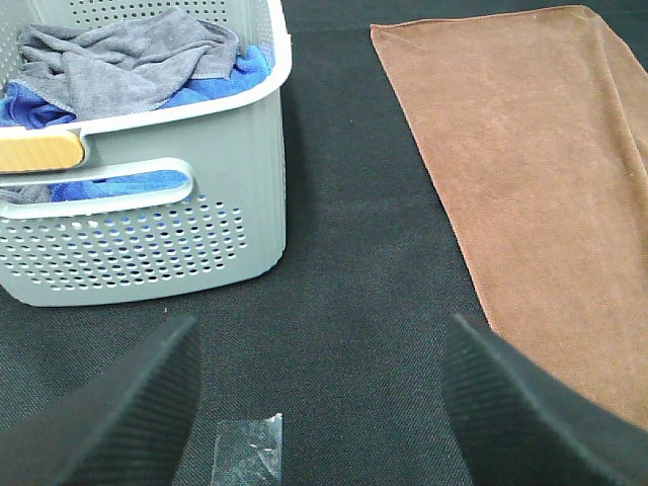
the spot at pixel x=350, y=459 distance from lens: 33.8 centimeters.
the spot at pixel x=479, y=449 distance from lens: 10.0 centimeters.
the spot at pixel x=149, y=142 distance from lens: 28.7 centimeters.
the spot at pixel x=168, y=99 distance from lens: 52.0 centimeters.
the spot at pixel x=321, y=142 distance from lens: 54.7 centimeters.
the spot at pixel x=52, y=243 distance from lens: 34.0 centimeters.
